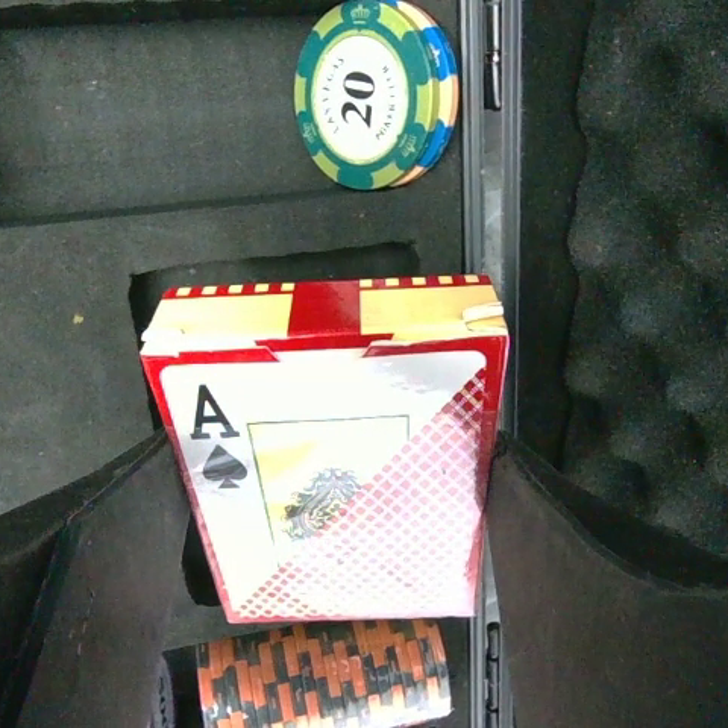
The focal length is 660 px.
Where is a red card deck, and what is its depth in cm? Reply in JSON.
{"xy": [325, 379], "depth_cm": 11.9}
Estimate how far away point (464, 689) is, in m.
0.204
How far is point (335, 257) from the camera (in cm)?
15.8
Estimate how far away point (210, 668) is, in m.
0.175
